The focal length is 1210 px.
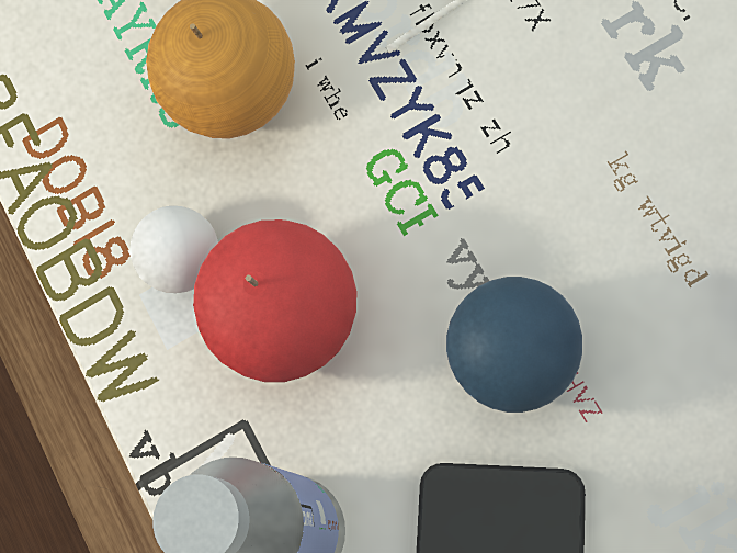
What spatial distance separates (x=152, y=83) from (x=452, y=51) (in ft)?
0.461

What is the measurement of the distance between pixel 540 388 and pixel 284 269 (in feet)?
0.374

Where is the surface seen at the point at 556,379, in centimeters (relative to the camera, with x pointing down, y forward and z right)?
(4.1, 48.4, 7.5)

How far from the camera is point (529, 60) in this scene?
0.563 meters

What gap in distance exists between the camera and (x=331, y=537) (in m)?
0.501

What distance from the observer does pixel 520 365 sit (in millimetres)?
477

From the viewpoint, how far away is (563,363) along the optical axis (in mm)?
483

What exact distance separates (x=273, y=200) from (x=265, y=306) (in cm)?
9.3

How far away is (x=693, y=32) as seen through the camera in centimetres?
55.2

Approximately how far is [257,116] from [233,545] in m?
0.213

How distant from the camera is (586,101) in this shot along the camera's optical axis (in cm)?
55.3

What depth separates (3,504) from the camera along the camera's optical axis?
1.267m

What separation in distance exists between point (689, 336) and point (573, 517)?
93mm

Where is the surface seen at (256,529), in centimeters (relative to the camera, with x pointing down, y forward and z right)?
(8.8, 42.2, -3.9)

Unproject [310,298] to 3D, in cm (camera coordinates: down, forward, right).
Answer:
(0.9, 49.4, -2.3)

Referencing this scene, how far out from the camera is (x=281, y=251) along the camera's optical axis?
498mm

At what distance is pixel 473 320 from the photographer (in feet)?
1.595

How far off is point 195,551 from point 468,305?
0.155 metres
